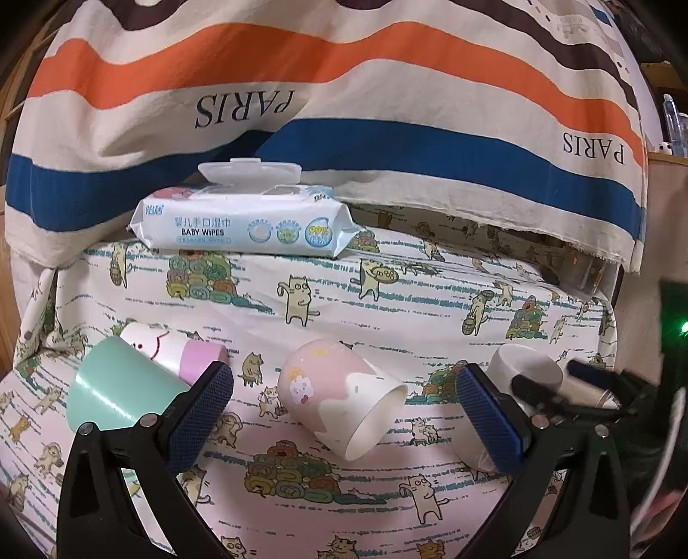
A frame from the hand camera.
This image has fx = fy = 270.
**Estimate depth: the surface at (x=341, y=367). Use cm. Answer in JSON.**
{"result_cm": 20.4}

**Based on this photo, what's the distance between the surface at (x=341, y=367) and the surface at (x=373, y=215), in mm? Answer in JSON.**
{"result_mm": 255}

